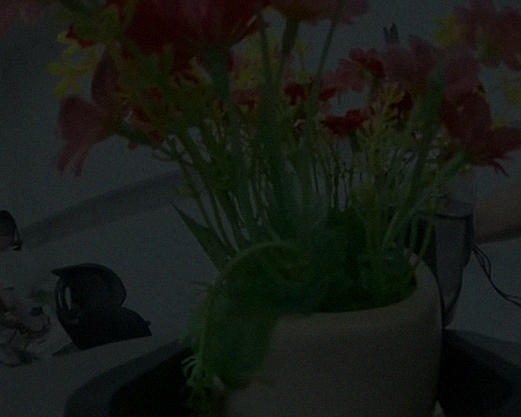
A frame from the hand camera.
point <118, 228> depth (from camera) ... 152 centimetres.
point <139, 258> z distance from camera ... 149 centimetres.
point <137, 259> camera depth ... 150 centimetres.
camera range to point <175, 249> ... 144 centimetres.
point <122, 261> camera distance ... 152 centimetres.
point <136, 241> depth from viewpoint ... 149 centimetres.
